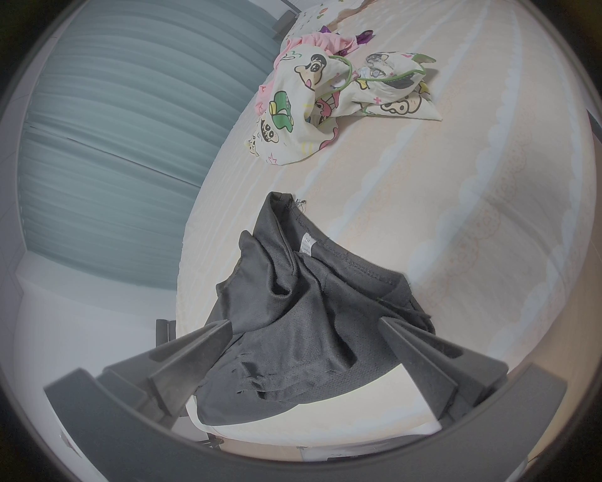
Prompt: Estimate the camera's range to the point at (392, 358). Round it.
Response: 8 centimetres

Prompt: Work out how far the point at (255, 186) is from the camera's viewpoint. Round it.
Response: 31 centimetres

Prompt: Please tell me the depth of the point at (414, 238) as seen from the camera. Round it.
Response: 10 centimetres

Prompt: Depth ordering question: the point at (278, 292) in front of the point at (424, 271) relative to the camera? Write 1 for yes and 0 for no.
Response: 0

